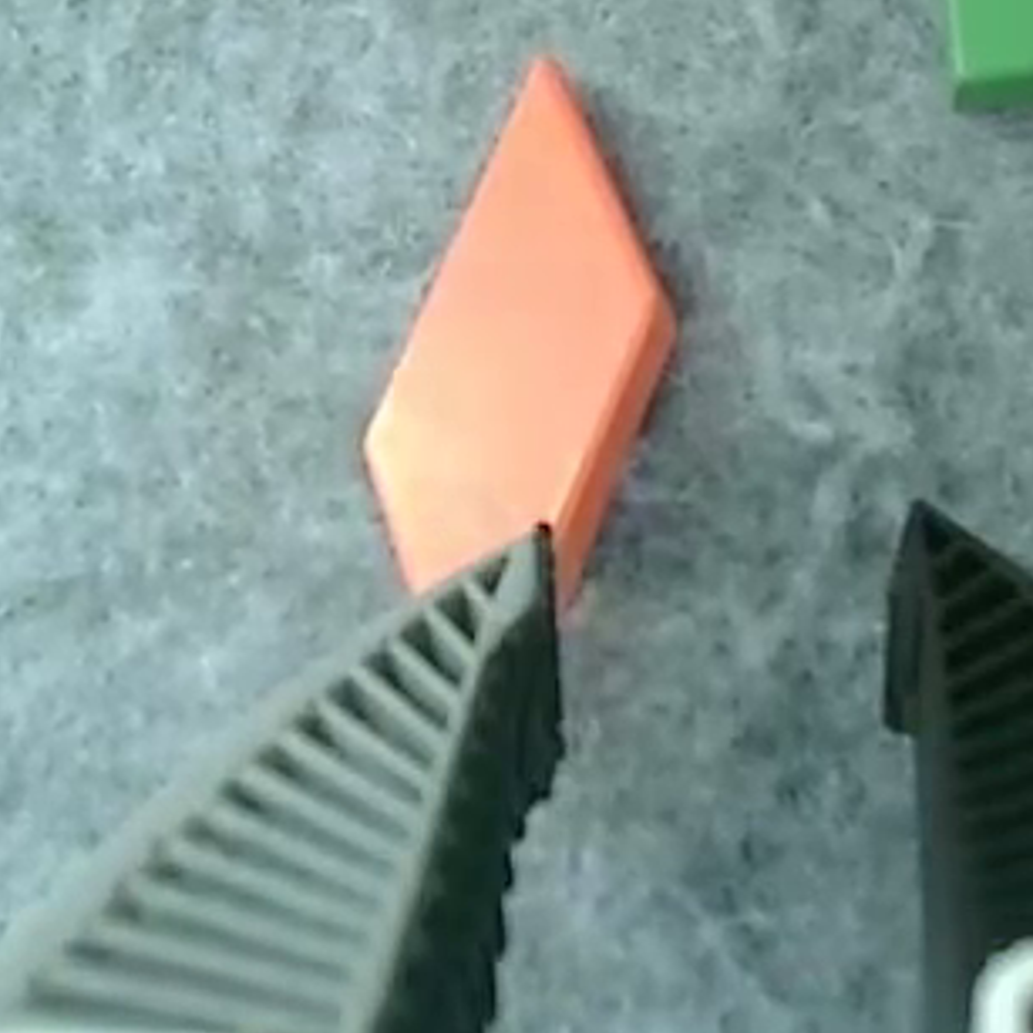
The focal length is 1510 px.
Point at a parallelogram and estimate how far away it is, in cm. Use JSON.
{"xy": [523, 348], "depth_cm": 14.3}
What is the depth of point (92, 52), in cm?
17.0
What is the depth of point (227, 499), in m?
0.153
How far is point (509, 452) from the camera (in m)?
0.140
